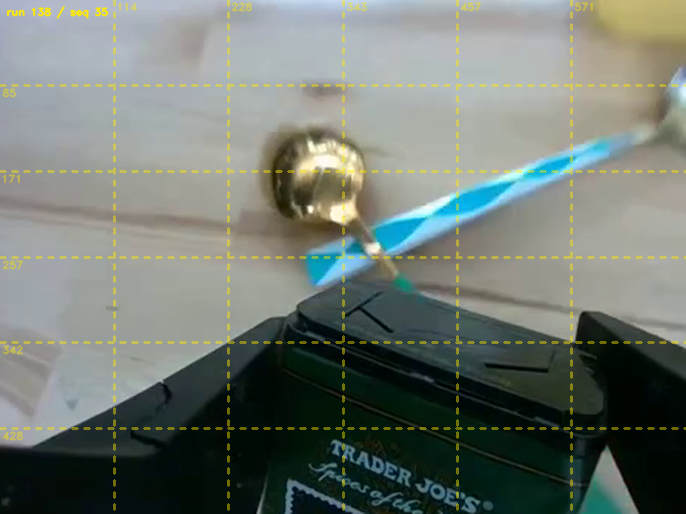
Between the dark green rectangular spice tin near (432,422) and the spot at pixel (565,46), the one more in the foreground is the dark green rectangular spice tin near (432,422).
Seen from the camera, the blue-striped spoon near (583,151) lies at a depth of 17.2 cm.
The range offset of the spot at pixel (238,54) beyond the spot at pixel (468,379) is 17.0 cm.
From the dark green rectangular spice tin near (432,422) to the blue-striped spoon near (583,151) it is 13.4 cm.
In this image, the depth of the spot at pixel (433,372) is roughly 8.0 cm.
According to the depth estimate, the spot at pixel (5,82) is 28.7 cm from the camera.
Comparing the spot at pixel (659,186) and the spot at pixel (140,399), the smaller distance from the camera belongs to the spot at pixel (140,399).
